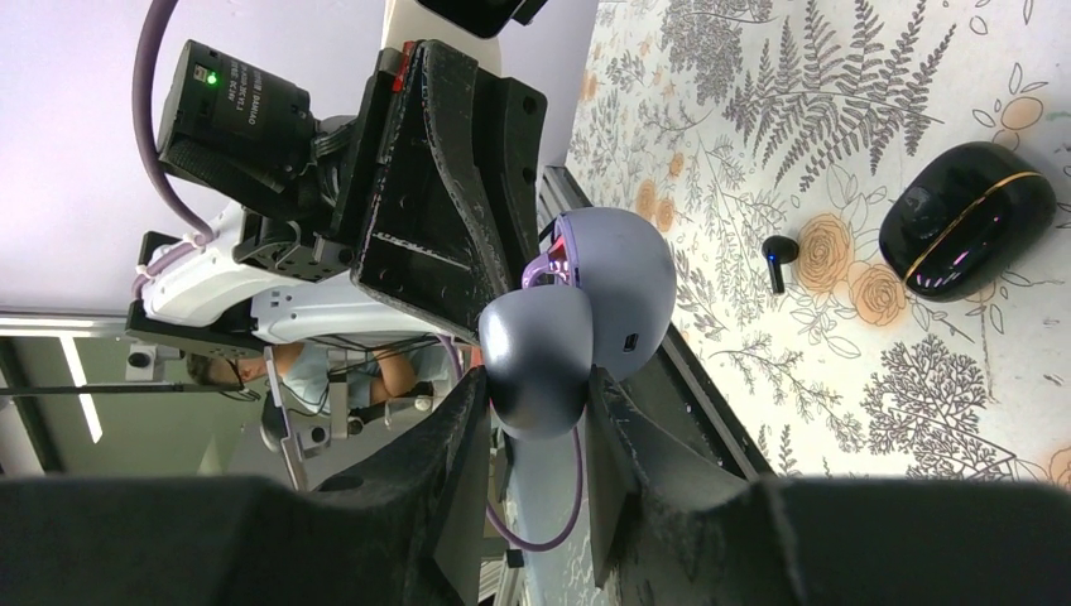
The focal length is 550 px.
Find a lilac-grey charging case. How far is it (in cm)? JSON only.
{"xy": [544, 360], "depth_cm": 11.8}
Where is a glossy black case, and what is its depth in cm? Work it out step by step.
Location: (966, 234)
Endpoints: (924, 169), (1006, 268)
Span in pixels = sqrt((1006 - 924)^2 + (268 - 169)^2) = 129 px
Actual span: about 4.3 cm
Distance = focal length * actual span / span in pixels = 550 * 4.3 / 129 = 18.3 cm
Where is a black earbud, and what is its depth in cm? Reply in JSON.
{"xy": [779, 259], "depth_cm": 28.5}
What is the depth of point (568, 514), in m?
0.629
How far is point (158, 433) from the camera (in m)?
2.938
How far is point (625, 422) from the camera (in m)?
0.100
